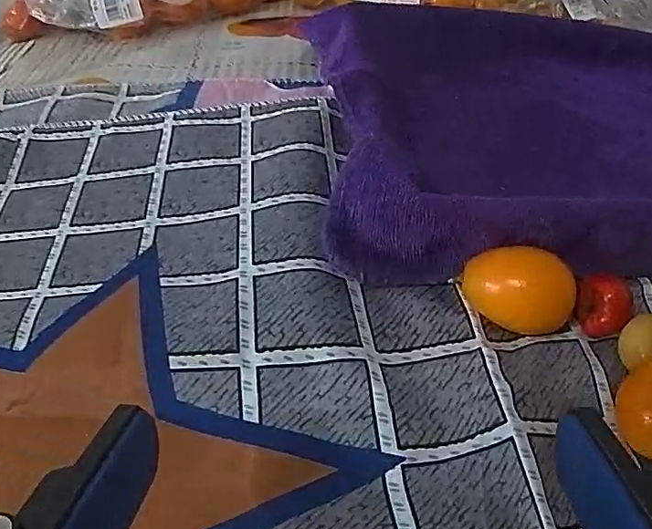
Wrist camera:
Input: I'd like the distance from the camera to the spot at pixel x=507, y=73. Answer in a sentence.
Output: Relative to the camera, the spot at pixel x=507, y=73 sits at a depth of 13.1 inches.
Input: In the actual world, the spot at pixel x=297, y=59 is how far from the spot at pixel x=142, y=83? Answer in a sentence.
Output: The direct distance between the spot at pixel x=297, y=59 and the spot at pixel x=142, y=83 works out to 3.9 inches.
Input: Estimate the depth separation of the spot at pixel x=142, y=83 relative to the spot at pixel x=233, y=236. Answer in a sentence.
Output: Along the optical axis, the spot at pixel x=142, y=83 is offset behind the spot at pixel x=233, y=236 by 3.7 inches.
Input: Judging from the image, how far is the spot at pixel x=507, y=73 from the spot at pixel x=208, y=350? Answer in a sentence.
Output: Between the spot at pixel x=507, y=73 and the spot at pixel x=208, y=350, the distance is 10.3 inches.
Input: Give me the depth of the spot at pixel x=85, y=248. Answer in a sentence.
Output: The photo places the spot at pixel x=85, y=248 at a depth of 8.7 inches.
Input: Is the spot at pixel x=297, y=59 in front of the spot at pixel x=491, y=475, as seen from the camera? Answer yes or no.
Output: No
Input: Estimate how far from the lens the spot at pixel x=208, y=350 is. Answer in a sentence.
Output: The photo places the spot at pixel x=208, y=350 at a depth of 7.2 inches.
